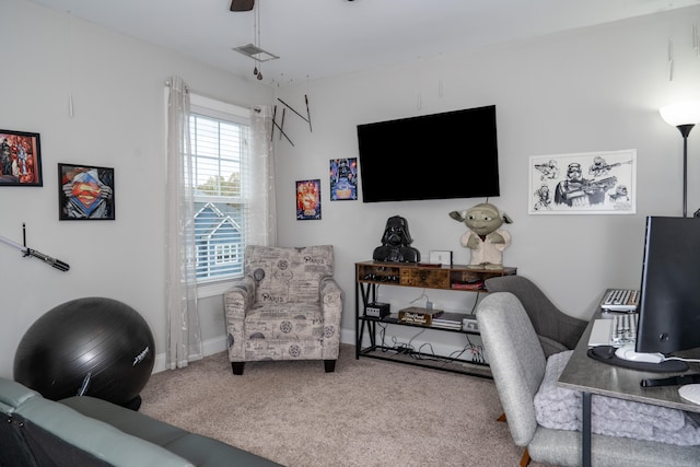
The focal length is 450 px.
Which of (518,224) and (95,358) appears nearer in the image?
(95,358)

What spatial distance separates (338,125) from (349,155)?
12.9 inches

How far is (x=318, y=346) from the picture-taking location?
135 inches

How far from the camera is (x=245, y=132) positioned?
4.41 m

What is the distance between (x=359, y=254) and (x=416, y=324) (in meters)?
0.96

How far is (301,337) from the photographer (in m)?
3.43

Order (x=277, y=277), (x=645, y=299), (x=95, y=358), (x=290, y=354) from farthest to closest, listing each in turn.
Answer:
(x=277, y=277) → (x=290, y=354) → (x=95, y=358) → (x=645, y=299)

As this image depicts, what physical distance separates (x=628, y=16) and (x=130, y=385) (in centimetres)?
389

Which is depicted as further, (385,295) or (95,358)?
(385,295)

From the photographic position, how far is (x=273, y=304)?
384 cm

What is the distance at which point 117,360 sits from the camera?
94.6 inches

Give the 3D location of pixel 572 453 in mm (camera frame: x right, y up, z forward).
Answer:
(696, -688, 1414)

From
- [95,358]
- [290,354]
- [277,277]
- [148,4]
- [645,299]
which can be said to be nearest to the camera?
[645,299]

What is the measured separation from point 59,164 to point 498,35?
10.5 feet

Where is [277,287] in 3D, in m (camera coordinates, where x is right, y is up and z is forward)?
(-0.65, -0.48, 4.02)

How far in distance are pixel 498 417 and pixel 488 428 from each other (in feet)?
0.53

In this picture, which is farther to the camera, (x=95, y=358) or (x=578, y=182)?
(x=578, y=182)

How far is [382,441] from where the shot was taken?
2.42 meters

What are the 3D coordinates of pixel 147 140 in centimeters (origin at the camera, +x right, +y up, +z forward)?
(-159, 73, 354)

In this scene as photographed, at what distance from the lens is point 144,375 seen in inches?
103

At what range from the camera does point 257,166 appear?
4457mm

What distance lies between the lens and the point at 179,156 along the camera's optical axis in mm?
3660

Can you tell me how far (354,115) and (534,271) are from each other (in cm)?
210
